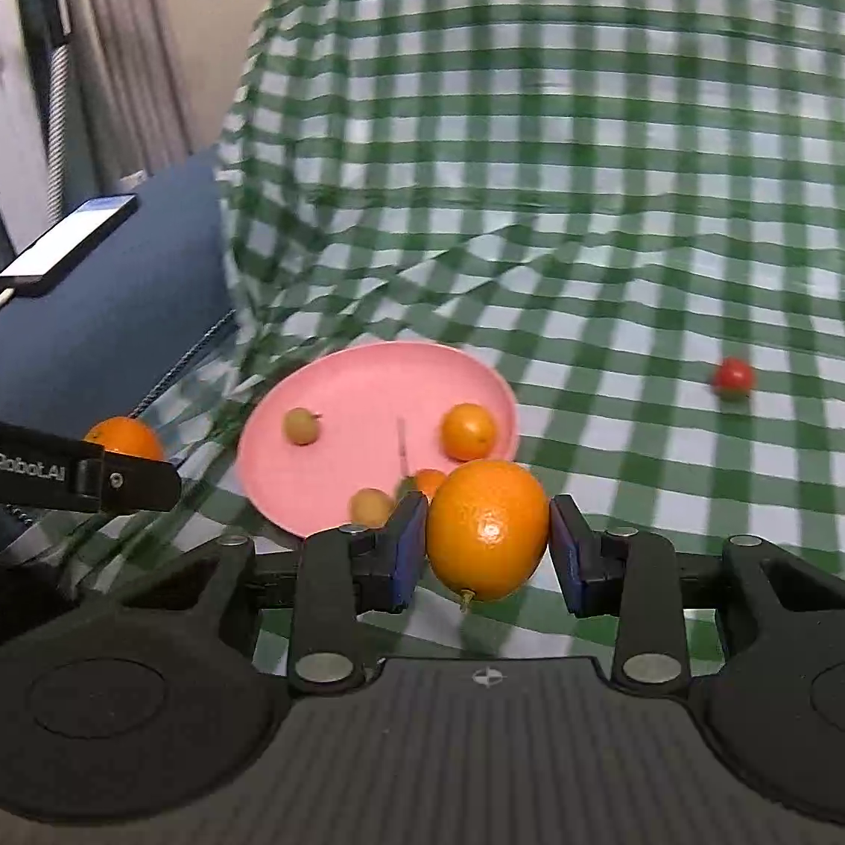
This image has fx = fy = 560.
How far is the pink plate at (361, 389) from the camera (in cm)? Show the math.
Real size: about 20.3 cm
Edges: (238, 476), (500, 375)
Size in pixels = sqrt((500 - 238)^2 + (476 - 375)^2) = 281 px
Distance from the camera = focal length * real size / size in pixels = 560 * 20.3 / 281 = 40.5 cm
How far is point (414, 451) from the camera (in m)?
0.390
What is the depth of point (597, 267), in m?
0.555
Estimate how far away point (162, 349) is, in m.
0.430
